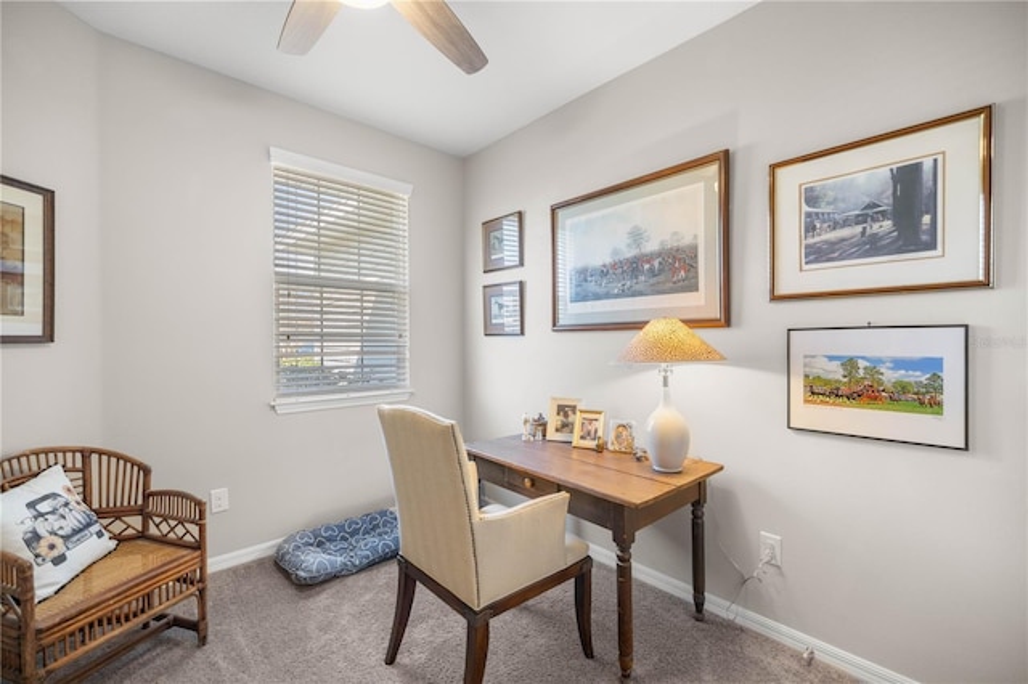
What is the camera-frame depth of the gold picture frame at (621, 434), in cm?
211.7
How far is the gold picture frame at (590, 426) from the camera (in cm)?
220.1
